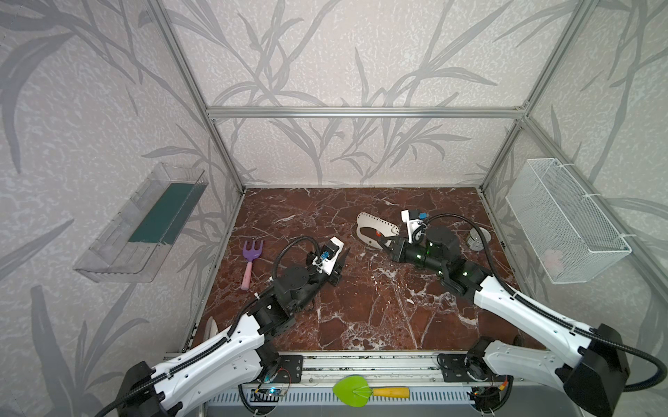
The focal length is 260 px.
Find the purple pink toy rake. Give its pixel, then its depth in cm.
(253, 253), 99.2 cm
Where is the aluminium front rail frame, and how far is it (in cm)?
(313, 367), 76.8 cm
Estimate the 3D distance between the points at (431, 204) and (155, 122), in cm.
106.0
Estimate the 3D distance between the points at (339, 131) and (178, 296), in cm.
82.7
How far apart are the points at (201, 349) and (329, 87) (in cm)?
84.7
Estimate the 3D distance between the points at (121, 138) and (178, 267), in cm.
42.8
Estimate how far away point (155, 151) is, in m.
0.739
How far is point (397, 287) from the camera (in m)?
0.922
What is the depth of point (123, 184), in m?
0.641
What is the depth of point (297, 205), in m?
1.169
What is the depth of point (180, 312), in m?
0.850
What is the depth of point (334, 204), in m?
1.179
